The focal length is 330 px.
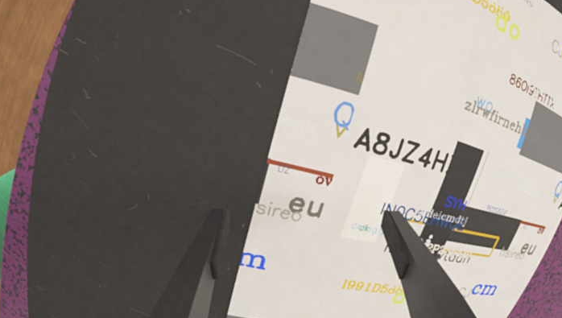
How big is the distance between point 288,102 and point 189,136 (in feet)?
0.149

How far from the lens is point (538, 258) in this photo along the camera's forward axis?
0.182 meters

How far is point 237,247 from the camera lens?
0.159 metres

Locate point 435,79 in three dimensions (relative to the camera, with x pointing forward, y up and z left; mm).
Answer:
(142, 38, -72)

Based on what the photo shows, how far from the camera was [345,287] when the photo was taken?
0.560 feet

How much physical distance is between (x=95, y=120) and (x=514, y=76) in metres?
0.210

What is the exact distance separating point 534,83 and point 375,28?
0.333ft

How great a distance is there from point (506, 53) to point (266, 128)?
0.130m

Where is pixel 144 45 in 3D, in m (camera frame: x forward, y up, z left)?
(0.129, 0.049, 0.058)

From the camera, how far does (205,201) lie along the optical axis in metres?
0.151

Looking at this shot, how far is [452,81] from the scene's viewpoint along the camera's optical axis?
143mm

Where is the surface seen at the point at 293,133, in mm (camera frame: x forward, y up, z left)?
(145, 11, -5)

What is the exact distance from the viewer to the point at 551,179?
0.164 m

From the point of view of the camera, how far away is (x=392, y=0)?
13.1cm

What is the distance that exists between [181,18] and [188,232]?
0.099m

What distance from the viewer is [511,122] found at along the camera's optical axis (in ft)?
0.496

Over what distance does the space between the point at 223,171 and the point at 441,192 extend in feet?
0.362

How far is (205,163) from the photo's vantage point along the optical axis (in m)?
0.146
